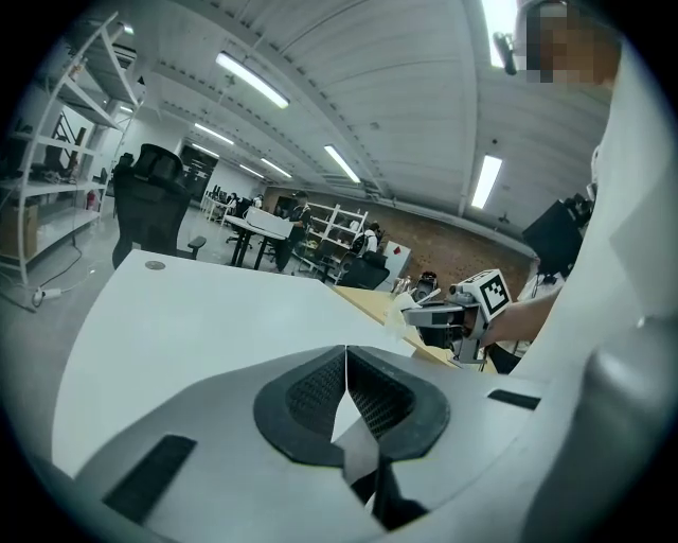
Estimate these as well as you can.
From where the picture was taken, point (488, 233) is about 2.6 m away.
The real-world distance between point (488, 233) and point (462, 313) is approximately 3.8 m.
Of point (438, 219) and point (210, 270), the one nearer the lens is point (210, 270).
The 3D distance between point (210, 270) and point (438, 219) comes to 4.0 m.
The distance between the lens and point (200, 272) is 0.4 m.
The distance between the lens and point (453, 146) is 1.6 m.
